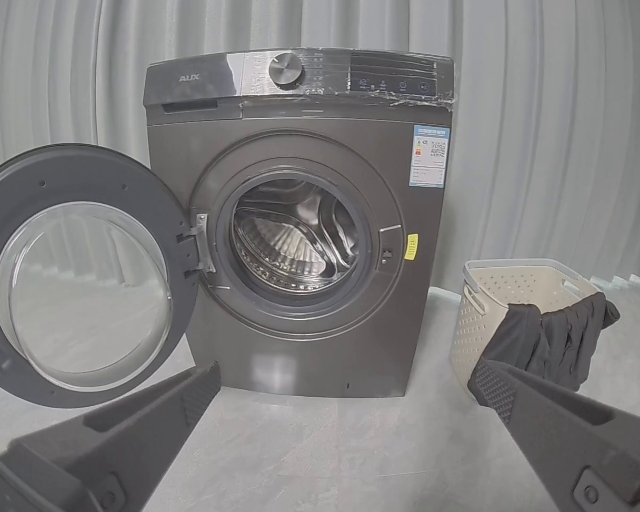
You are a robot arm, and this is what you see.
When you look at this photo, can you tell me which of the two, the point at 391,394 or the point at 191,194, is positioned farther away from the camera that took it?
A: the point at 191,194 B: the point at 391,394
B
how far apart the point at 541,154 and the point at 194,126
A: 36.9 in B: 26.2 in C: 51.9 in
C
please estimate depth for the point at 541,154
A: 36.5 in B: 8.7 in C: 17.8 in
A
How far does the camera sit from the point at 132,295?
A: 30.3 in B: 47.0 in
B
distance camera the point at 367,444
A: 38.9 in B: 24.2 in C: 15.1 in
B
